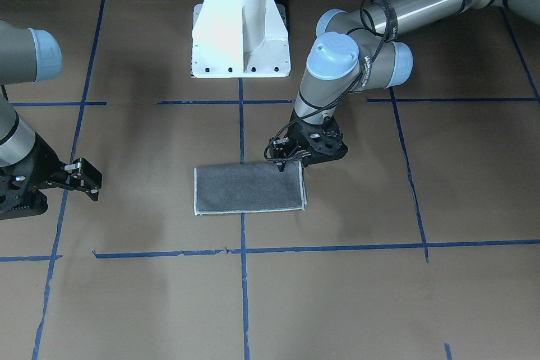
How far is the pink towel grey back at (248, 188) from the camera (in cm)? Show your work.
True size ≈ 25.0 cm
Opposite edges: (194, 190), (303, 185)
Apparent size = √((303 − 194)² + (190 − 185)²) = 109 px
Focal length ≈ 390 px
Distance from the camera = focal length × true size / apparent size = 390 × 25.0 / 109 = 89.4 cm
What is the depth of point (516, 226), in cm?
88.6
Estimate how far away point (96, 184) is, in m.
0.628
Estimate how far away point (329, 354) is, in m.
0.755
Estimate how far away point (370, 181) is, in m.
0.921
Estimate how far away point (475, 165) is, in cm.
95.4
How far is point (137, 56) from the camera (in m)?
1.041
